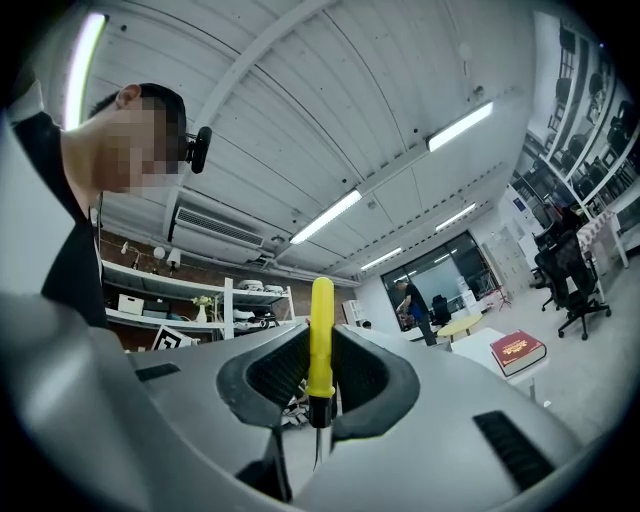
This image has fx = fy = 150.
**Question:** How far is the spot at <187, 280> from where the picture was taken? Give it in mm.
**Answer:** 1884 mm.

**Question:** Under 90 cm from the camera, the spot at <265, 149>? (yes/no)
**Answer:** No.

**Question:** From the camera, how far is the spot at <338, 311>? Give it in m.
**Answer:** 4.442 m.

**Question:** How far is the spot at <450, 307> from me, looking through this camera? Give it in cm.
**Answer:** 384.4 cm.

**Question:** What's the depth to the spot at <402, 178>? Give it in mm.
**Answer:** 2193 mm.

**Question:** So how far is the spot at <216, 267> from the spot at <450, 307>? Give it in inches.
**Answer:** 252.7 in.

